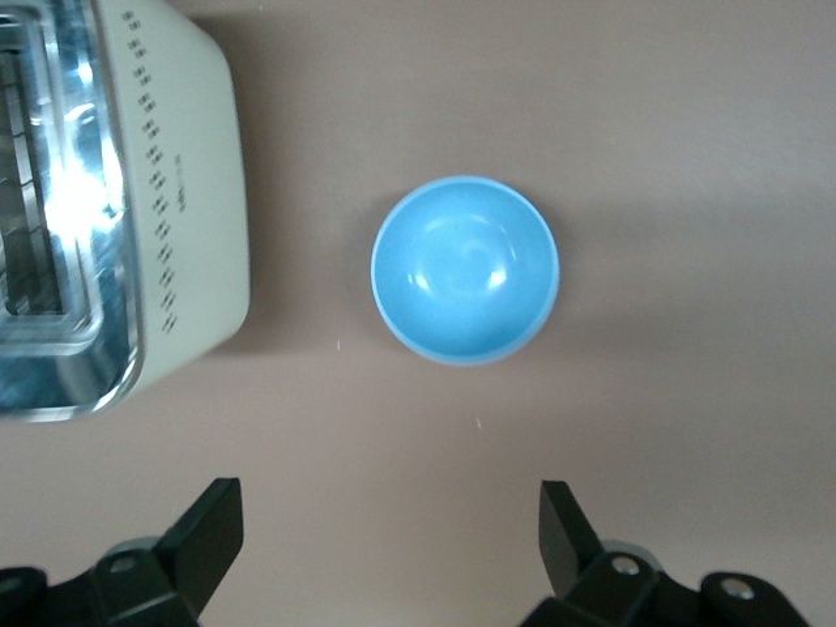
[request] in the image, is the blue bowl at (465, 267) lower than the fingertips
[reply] No.
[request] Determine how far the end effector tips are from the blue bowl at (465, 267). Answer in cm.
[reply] 26.3 cm.
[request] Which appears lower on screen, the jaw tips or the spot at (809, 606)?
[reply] The spot at (809, 606).
